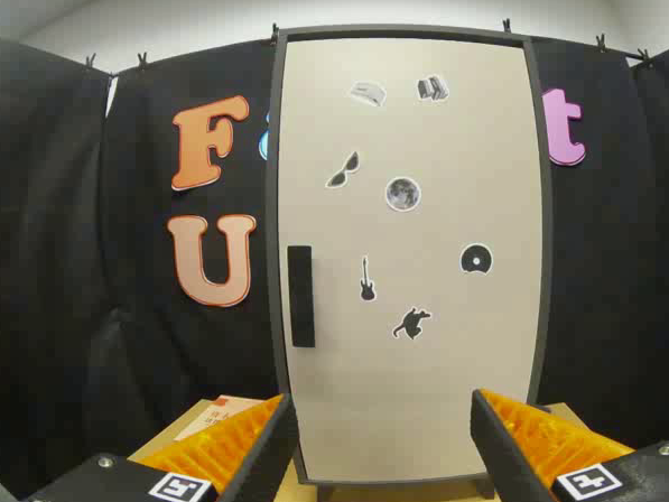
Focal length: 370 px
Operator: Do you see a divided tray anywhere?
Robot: No.
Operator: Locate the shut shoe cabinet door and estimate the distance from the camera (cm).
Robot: [409, 254], 44.7 cm
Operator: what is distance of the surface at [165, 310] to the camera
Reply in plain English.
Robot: Relative to the camera, the surface at [165, 310] sits at a depth of 110.3 cm.
